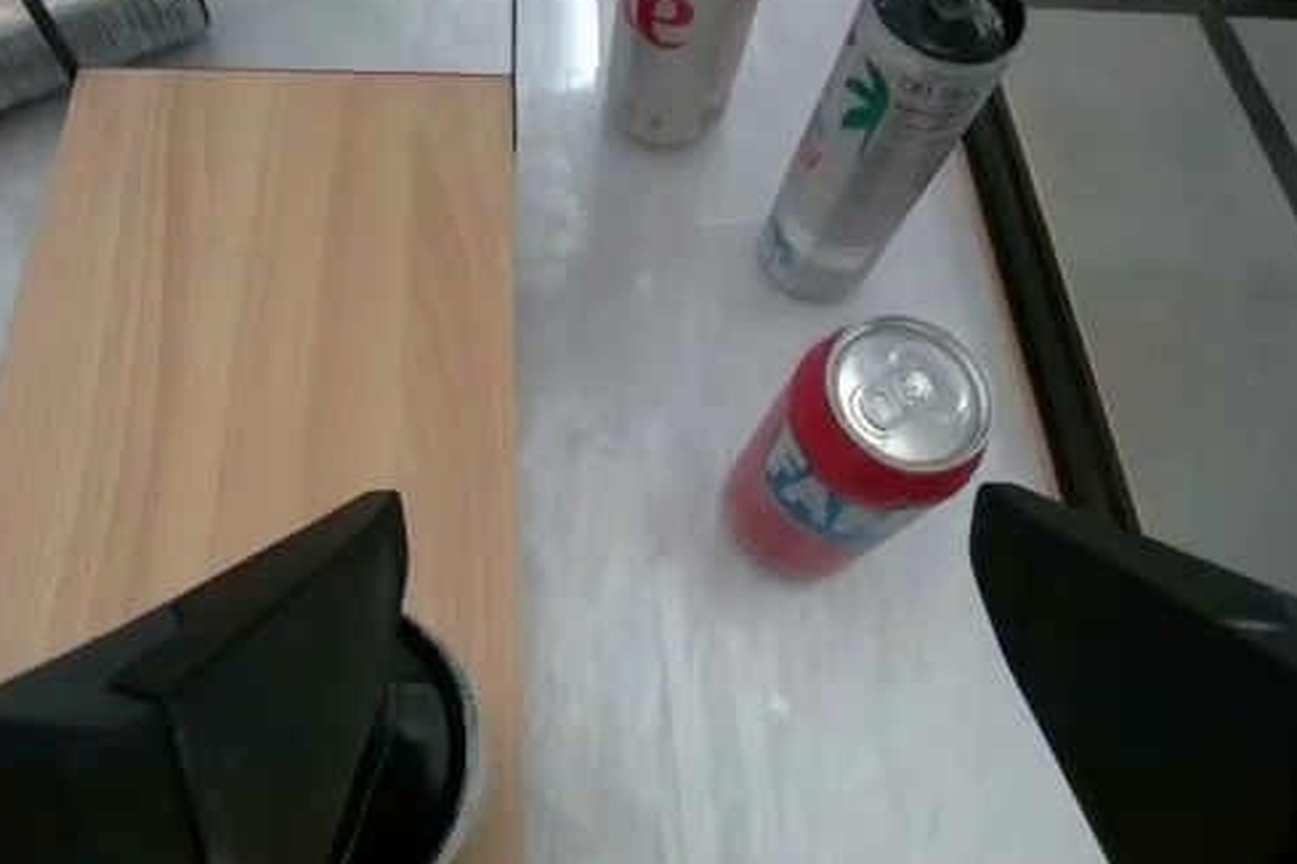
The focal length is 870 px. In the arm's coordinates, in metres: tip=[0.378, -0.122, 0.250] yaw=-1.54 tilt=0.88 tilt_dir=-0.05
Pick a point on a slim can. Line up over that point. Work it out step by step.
Slim can: pixel (936, 27)
Where the gripper would land: (574, 766)
Gap right in the picture ≈ 0.108 m
Gap up in the picture ≈ 0.219 m
Picture right, in the arm's axes = (cos(yaw), sin(yaw)) = (cos(-1.54), sin(-1.54)) = (0.031, -1.000)
Picture up, in the arm's axes = (-sin(yaw), cos(yaw)) = (1.000, 0.031)
Move = gap right × picture right + gap up × picture up = 0.108 × (0.031, -1.000) + 0.219 × (1.000, 0.031) = (0.222, -0.101) m
New position = tip + move = (0.378, -0.122) + (0.222, -0.101) = (0.600, -0.223) m
Distance to move = √(0.222² + (-0.101)²) = 0.244 m
Already lined up (within 0.02 m)? 0.244 ≥ 0.02, so no
